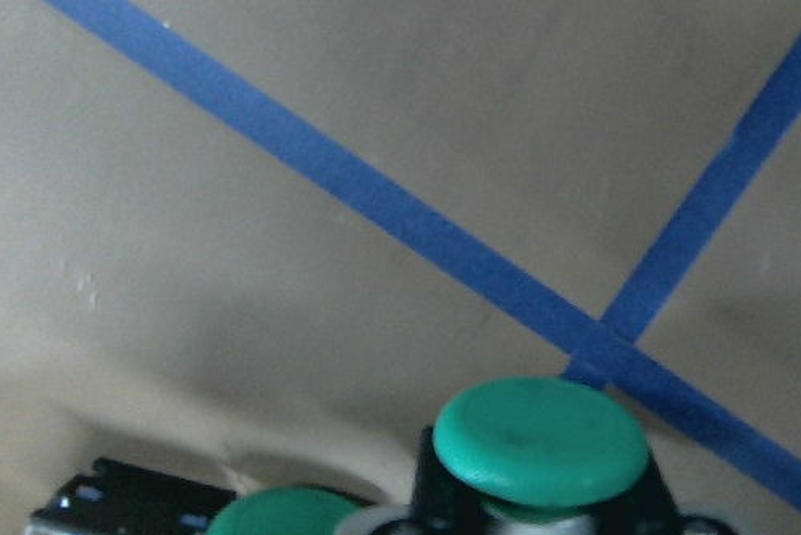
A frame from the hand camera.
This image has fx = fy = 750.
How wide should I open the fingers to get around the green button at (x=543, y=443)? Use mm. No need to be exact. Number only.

39

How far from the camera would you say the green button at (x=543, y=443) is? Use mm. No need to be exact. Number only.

135

